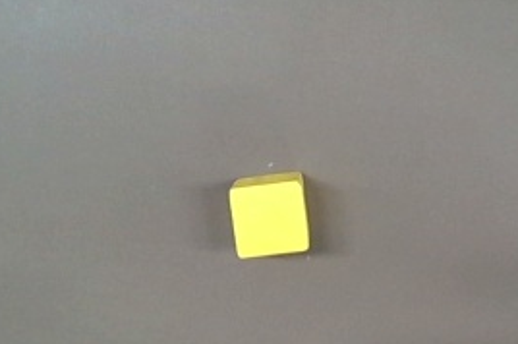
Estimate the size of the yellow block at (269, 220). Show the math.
Real size ≈ 5.3 cm
Edge pixels: (264, 177), (274, 254)
Size in pixels = sqrt((274 - 264)^2 + (254 - 177)^2) = 78 px
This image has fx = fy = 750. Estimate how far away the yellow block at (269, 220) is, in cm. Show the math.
Depth = focal length * real size / size in pixels = 750 * 5.3 / 78 = 51.0 cm
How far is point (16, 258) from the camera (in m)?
0.57
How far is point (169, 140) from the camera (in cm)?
55.5
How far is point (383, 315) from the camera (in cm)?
57.5
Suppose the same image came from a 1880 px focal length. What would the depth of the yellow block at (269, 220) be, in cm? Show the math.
Depth = focal length * real size / size in pixels = 1880 * 5.3 / 78 = 127.7 cm
